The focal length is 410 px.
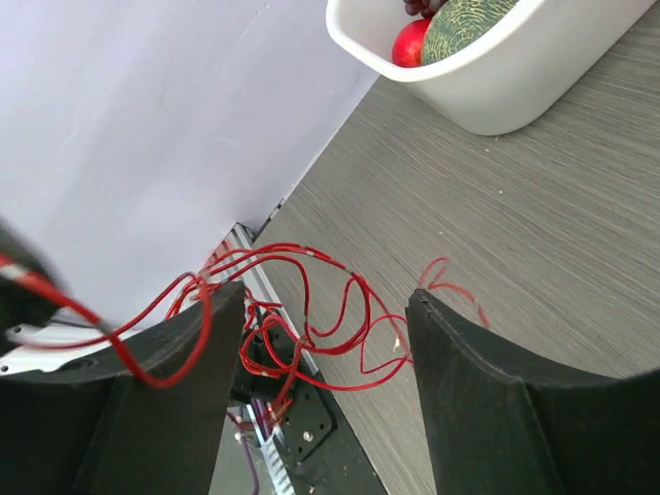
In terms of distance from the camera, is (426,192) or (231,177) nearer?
(426,192)

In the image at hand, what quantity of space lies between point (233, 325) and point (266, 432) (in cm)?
42.3

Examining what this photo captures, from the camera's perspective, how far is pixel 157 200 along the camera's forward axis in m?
0.64

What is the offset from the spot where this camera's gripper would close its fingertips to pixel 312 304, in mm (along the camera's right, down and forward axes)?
(-22, 57, 380)

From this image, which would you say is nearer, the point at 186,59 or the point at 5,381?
the point at 5,381

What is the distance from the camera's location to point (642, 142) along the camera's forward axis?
0.34m

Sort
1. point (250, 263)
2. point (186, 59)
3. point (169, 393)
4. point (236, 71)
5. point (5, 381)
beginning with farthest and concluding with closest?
point (250, 263)
point (236, 71)
point (186, 59)
point (169, 393)
point (5, 381)

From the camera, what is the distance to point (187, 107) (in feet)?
1.89

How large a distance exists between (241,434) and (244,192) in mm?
381

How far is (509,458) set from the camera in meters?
0.07

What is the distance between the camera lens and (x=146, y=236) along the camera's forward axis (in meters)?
0.66

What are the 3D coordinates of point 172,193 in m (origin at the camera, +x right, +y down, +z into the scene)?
(-0.252, -0.085, 0.639)

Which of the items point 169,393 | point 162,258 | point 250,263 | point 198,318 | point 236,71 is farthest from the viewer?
point 162,258

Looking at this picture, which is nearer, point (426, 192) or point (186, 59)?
point (426, 192)

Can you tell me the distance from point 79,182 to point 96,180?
2.1 cm

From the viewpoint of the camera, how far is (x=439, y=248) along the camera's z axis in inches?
16.99

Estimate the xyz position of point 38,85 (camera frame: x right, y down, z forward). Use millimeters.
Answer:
(-357, -197, 486)

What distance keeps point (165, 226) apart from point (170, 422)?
24.99 inches

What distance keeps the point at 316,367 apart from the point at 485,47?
37.7 cm

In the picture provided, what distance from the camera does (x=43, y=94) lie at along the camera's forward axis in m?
0.49

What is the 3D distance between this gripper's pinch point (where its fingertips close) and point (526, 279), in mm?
276

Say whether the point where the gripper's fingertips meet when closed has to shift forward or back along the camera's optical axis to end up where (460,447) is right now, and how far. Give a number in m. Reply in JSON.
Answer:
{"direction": "back", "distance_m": 0.059}

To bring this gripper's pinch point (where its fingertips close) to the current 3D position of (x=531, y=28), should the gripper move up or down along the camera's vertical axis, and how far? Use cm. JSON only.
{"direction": "up", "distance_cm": 17.9}

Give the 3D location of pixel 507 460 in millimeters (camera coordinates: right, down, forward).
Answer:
(30, 37, 69)

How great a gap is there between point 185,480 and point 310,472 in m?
0.40

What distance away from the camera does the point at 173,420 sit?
0.09 metres

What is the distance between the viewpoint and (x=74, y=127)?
1.732ft
